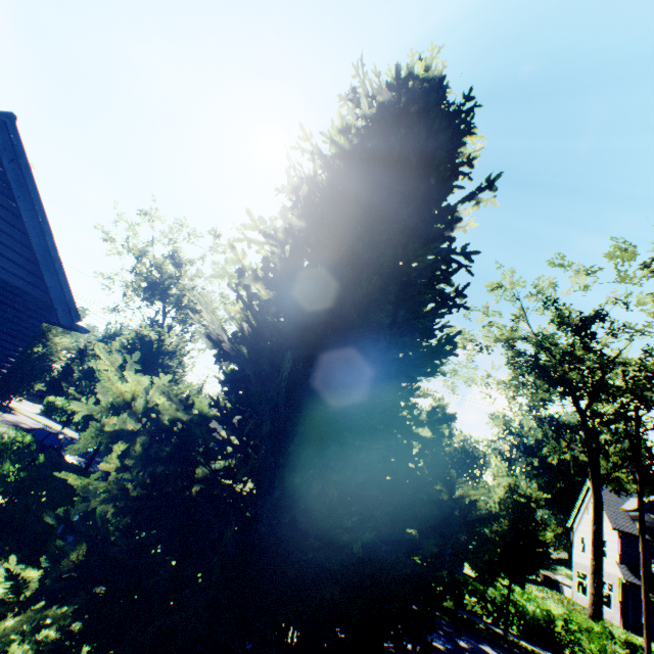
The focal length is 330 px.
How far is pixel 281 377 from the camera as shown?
315cm

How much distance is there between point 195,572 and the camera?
3227 millimetres

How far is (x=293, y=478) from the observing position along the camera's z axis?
3.84 metres

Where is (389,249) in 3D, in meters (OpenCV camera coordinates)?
(1.05, -1.29, 5.47)

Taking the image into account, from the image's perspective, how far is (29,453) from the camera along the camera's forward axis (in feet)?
30.0

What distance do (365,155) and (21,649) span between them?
915 centimetres

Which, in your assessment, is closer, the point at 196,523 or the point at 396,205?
the point at 196,523

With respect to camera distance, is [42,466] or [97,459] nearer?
[42,466]

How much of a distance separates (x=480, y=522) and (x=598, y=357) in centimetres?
2025

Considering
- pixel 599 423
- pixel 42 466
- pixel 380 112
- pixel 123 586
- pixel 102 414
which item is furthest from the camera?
pixel 599 423

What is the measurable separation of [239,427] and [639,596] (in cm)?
3850

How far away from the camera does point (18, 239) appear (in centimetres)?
615

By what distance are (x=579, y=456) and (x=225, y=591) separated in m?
30.3

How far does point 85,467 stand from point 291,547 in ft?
41.4

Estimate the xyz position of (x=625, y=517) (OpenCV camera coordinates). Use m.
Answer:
(26.78, 17.07, 29.30)

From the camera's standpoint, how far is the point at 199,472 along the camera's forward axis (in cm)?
447

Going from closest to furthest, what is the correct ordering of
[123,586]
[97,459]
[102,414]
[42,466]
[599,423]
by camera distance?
1. [102,414]
2. [123,586]
3. [42,466]
4. [97,459]
5. [599,423]

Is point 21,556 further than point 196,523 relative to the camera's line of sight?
Yes

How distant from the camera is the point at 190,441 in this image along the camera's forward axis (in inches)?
156

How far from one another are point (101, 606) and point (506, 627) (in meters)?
18.7

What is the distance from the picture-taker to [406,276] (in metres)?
6.18

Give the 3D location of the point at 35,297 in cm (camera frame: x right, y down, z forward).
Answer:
(-583, -58, 654)

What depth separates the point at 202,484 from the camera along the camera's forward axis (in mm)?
4535
